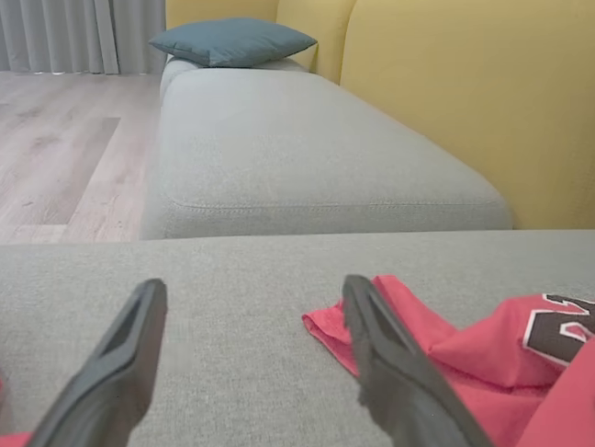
Estimate the camera's range to the spot at pixel (514, 154).
1: 78.5 centimeters 2: 37.7 centimeters 3: 163.4 centimeters 4: 18.1 centimeters
1
Estimate the camera's range to the spot at pixel (1, 138).
1: 449.6 centimeters 2: 287.7 centimeters 3: 184.1 centimeters
3
Estimate the camera's range to the spot at pixel (505, 233).
1: 51.9 centimeters 2: 108.9 centimeters 3: 228.5 centimeters 4: 24.7 centimeters
1
Estimate the camera's range to the spot at pixel (268, 361).
1: 28.5 centimeters 2: 14.1 centimeters 3: 57.4 centimeters 4: 115.9 centimeters
1
Estimate the camera's range to the spot at pixel (546, 107).
1: 149.2 centimeters 2: 72.4 centimeters 3: 633.3 centimeters 4: 307.4 centimeters
2
